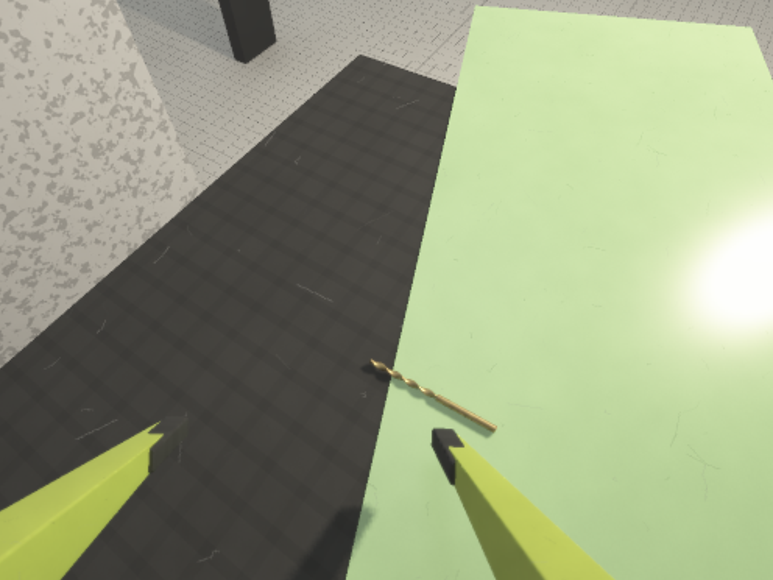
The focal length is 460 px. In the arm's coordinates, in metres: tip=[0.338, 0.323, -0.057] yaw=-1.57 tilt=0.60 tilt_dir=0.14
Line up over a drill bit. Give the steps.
Drill bit: at (438, 398)
Where the gripper would land if it went straight down: (320, 452)
Gap right in the image ≈ 0.050 m
Gap up in the image ≈ 0.021 m
Image right, in the arm's axes = (cos(yaw), sin(yaw)) = (cos(-1.57), sin(-1.57)) = (0.001, -1.000)
Image up, in the arm's axes = (-sin(yaw), cos(yaw)) = (1.000, 0.001)
Move = gap right * image right + gap up * image up = 0.050 * (0.001, -1.000) + 0.021 * (1.000, 0.001) = (0.021, -0.050) m
Goal = tip + move = (0.338, 0.323) + (0.021, -0.050) = (0.359, 0.273) m
Distance to move = sqrt(0.021^2 + (-0.050)^2) = 0.054 m
Already lined up (within 0.02 m)? 0.054 >= 0.02, so no
